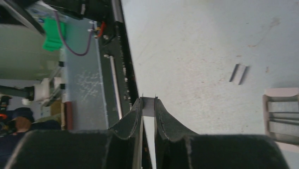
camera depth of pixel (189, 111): 10.2 inches.
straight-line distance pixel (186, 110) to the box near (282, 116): 5.0 inches.
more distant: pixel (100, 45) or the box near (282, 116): Pixel (100, 45).
